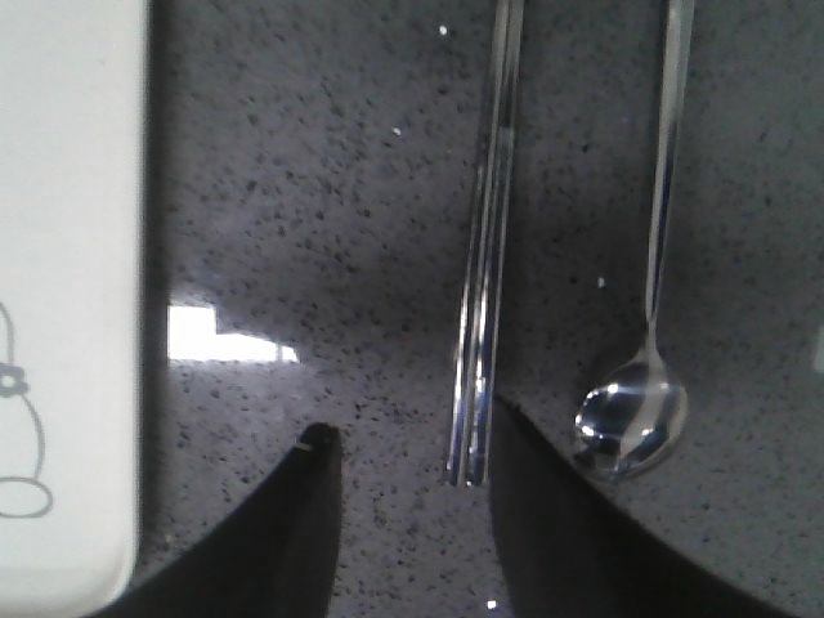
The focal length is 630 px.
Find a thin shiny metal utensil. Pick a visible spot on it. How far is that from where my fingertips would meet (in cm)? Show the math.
Where the fingertips would meet: at (424, 468), depth: about 11.7 cm
Thin shiny metal utensil: at (496, 144), depth: about 19.1 cm
Ahead = object depth - fingertip depth = 19.1 - 11.7 = 7.4 cm
Right of the fingertips: about 2.4 cm
Down from the fingertips: about -7.7 cm
Total distance = sqrt(ahead^2 + right^2 + down^2) = sqrt(7.4^2 + 2.4^2 + (-7.7)^2) = 10.9 cm
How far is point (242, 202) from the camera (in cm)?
18.9
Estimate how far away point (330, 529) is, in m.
0.101
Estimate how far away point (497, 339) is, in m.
0.201
